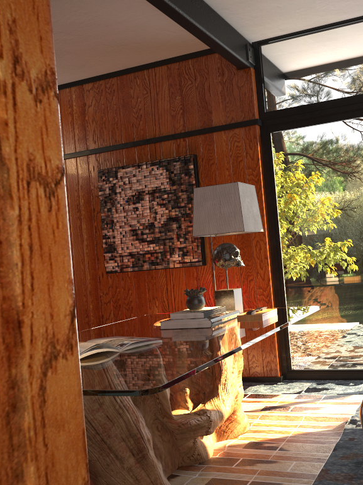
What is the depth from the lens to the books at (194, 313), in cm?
288.1
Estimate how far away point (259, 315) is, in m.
2.847
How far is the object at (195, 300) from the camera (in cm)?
289.7
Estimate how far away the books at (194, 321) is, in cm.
287.0
